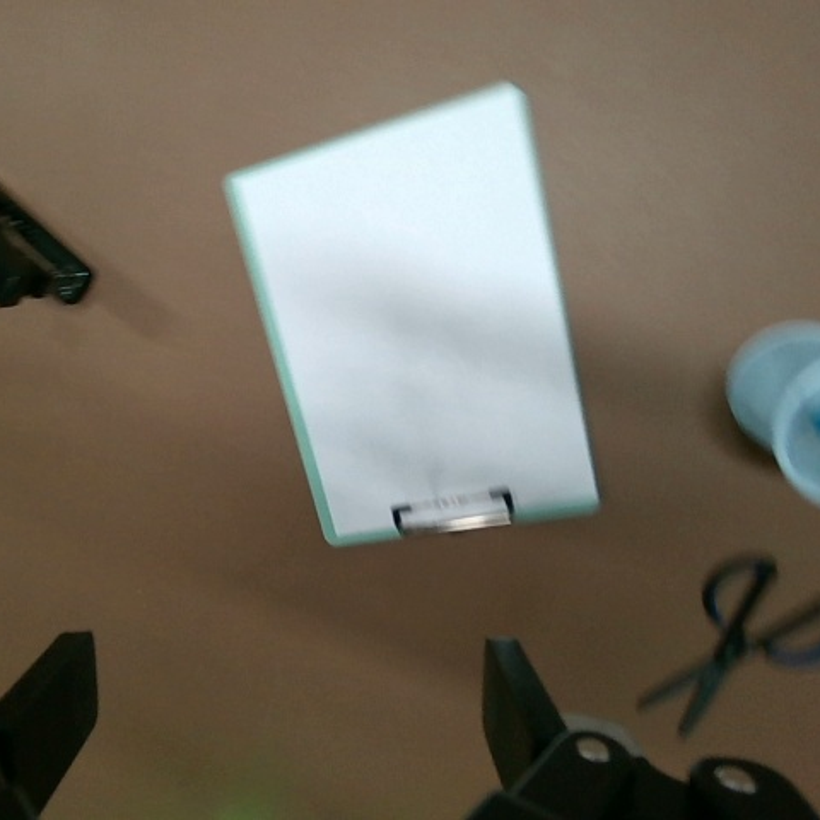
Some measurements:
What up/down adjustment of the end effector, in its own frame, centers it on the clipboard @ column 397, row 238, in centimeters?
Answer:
up: 15.0cm
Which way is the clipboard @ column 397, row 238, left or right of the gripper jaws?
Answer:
right
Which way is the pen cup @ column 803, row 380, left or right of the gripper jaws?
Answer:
right
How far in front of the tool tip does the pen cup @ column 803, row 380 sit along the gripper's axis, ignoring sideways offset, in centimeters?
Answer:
approx. 20.3cm
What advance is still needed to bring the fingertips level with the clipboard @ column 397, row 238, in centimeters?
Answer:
approx. 34.1cm
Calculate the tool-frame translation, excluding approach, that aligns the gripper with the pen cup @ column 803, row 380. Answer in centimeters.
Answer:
right: 27.0cm / up: 5.4cm
